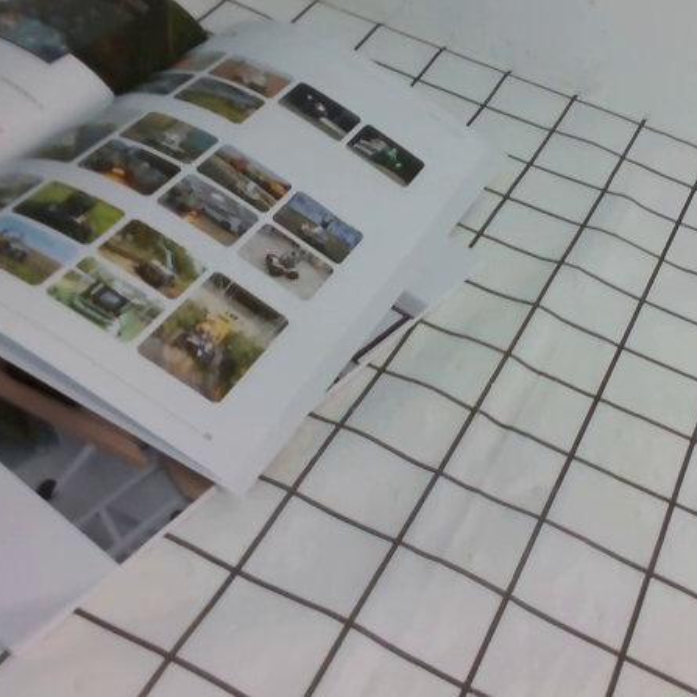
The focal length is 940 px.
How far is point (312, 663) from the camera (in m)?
0.34
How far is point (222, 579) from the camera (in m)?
0.36
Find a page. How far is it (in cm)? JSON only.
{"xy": [194, 256], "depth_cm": 42.9}
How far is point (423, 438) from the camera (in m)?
0.42
